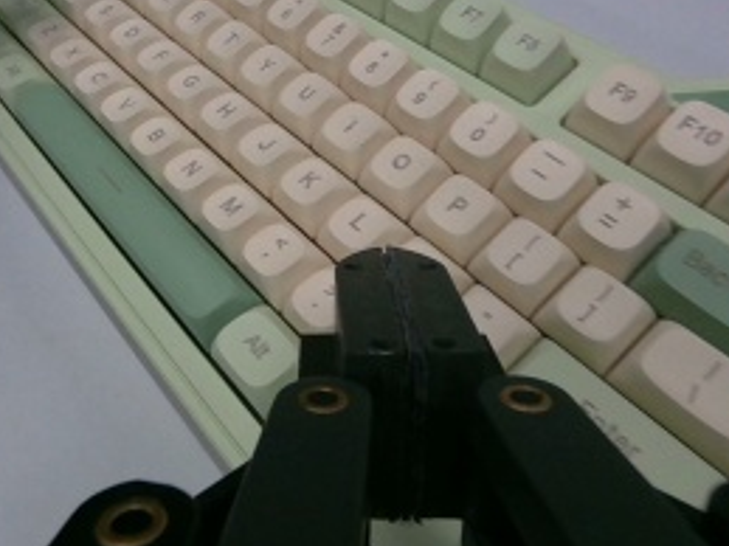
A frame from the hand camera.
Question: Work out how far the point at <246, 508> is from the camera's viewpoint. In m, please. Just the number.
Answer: 0.052

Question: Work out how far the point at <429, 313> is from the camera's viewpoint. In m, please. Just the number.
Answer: 0.079

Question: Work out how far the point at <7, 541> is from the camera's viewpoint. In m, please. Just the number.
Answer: 0.147

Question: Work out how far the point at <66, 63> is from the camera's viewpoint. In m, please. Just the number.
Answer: 0.193

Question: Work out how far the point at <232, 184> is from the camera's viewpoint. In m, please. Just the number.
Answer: 0.159

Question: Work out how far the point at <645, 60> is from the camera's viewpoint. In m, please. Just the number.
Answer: 0.199

